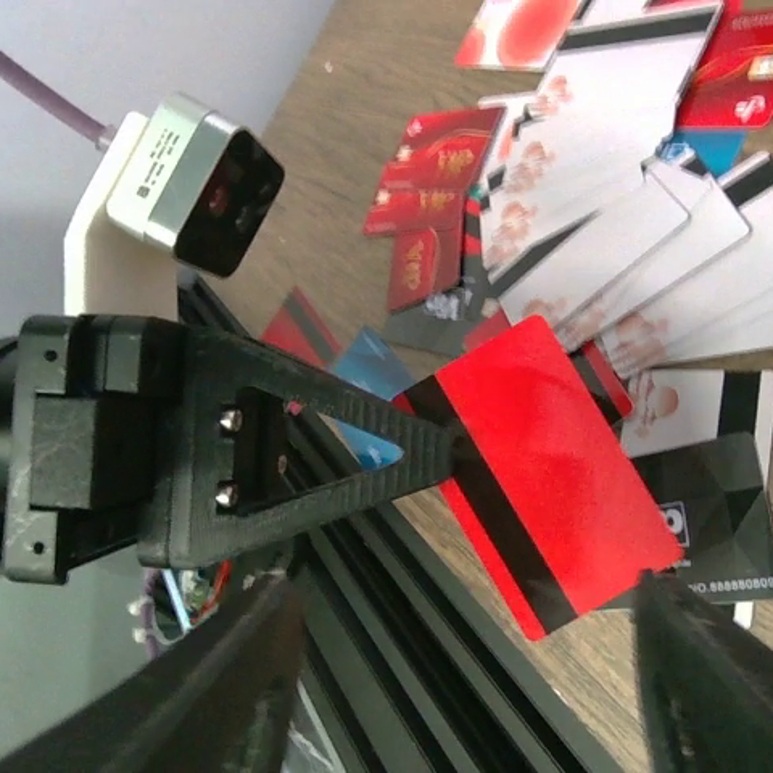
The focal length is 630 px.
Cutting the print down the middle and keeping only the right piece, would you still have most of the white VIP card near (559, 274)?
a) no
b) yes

b)

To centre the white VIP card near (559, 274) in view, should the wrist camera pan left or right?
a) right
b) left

a)

